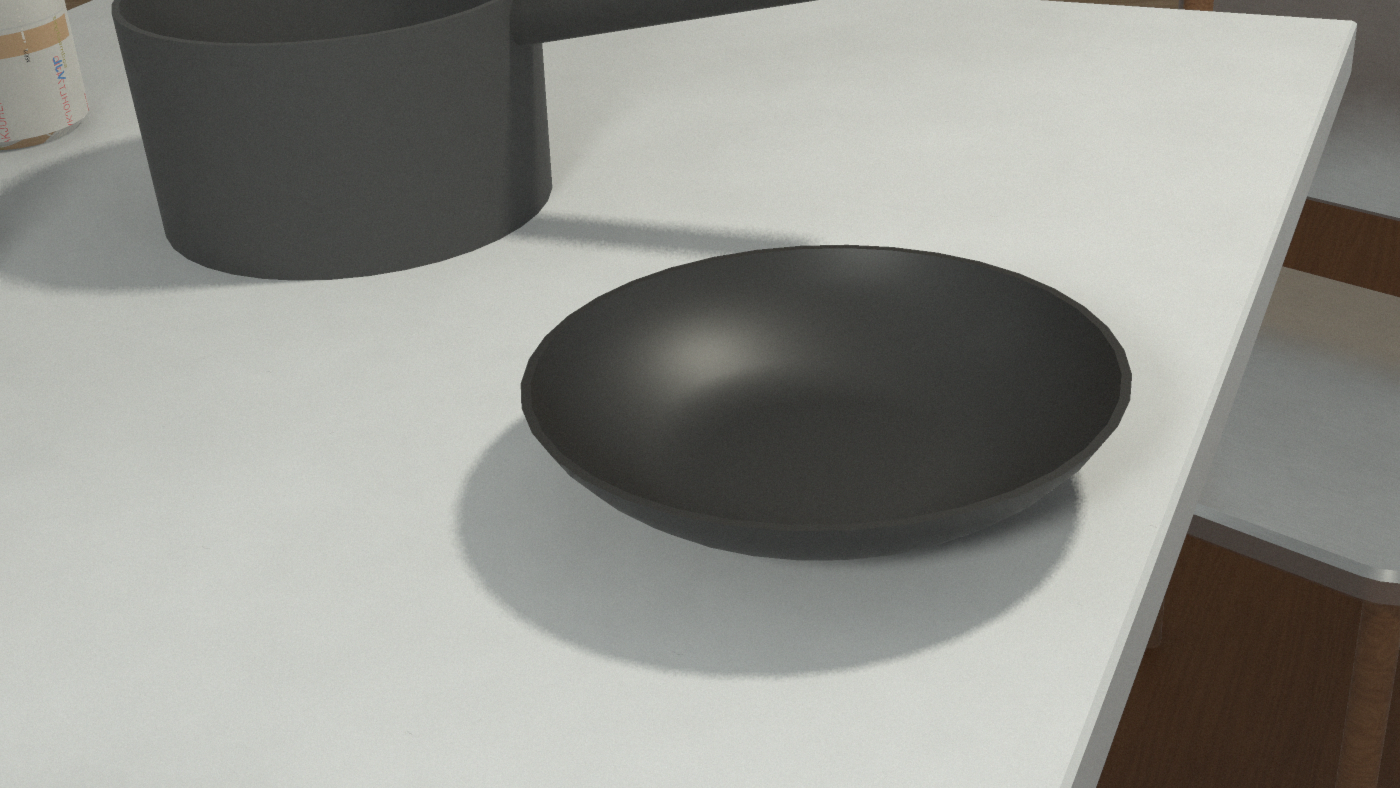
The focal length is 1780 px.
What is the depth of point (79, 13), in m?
1.051
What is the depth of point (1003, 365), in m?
0.566
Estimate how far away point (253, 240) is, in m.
0.687
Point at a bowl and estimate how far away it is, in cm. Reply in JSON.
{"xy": [826, 398], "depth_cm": 57.7}
